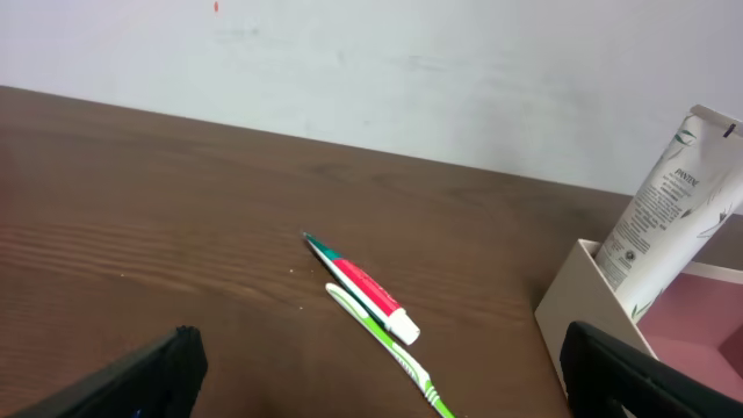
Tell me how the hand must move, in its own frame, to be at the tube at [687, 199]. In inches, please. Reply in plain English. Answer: Measured from the fingertips in the gripper frame, the tube at [687, 199] lies 8.2 inches to the right, 1.2 inches down and 6.1 inches forward.
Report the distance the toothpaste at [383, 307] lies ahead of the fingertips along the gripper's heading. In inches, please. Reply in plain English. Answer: It's 6.8 inches.
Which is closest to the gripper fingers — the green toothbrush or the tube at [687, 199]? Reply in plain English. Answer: Looks like the green toothbrush.
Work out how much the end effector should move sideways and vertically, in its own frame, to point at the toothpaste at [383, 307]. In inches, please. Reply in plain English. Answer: Go 0.3 inches to the right and 5.4 inches down.
